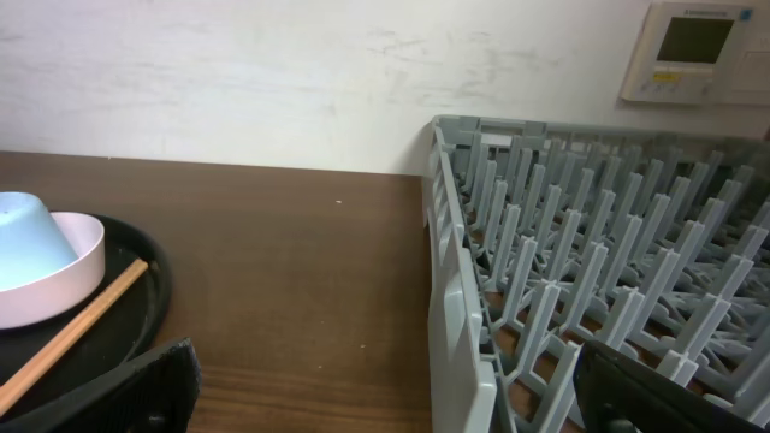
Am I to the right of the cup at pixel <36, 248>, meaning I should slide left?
Yes
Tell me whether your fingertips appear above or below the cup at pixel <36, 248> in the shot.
Below
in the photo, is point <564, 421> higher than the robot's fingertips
No
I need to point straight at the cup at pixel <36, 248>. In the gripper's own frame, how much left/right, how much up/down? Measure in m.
left 0.269, then down 0.077
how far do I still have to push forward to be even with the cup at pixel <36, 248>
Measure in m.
0.188
